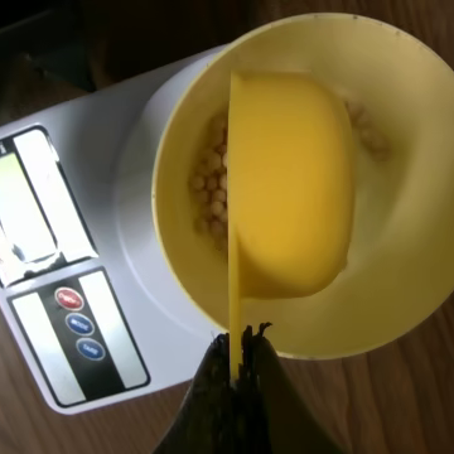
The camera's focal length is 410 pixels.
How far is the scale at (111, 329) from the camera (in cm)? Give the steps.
Real span ≈ 15.3 cm
Edge pixels: (77, 99), (176, 383)
Span in the image = sqrt((176 - 77)^2 + (383 - 99)^2) = 301 px
Distance = focal length * real span / span in the image = 410 * 15.3 / 301 = 20.8 cm
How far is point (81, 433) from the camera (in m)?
0.241
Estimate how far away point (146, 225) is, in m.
0.188
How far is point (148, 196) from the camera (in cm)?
18.5
